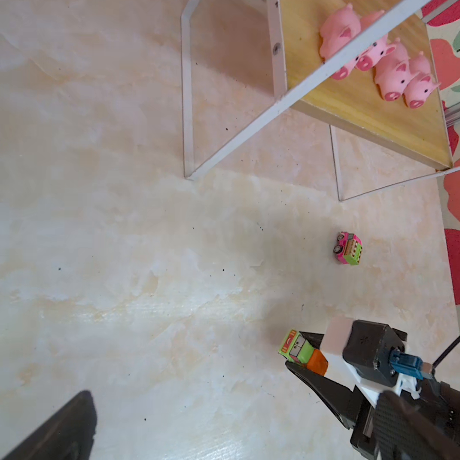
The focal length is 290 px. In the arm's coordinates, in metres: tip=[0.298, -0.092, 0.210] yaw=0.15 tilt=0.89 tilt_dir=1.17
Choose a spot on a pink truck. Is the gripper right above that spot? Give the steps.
Pink truck: at (348, 249)
Where the gripper would land: (110, 351)
Offset right in the picture ≈ 0.322 m
Offset up in the picture ≈ 0.120 m
Picture right, in the arm's axes = (cos(yaw), sin(yaw)) = (cos(0.15), sin(0.15)) = (0.989, 0.149)
Picture up, in the arm's axes = (-sin(yaw), cos(yaw)) = (-0.149, 0.989)
Move = offset right × picture right + offset up × picture up = 0.322 × (0.989, 0.149) + 0.120 × (-0.149, 0.989) = (0.301, 0.167) m
Goal = tip + move = (0.298, -0.092) + (0.301, 0.167) = (0.599, 0.075) m
Distance to move = √(0.301² + 0.167²) = 0.344 m
Lined up (within 0.02 m)? 0.344 ≥ 0.02, so no
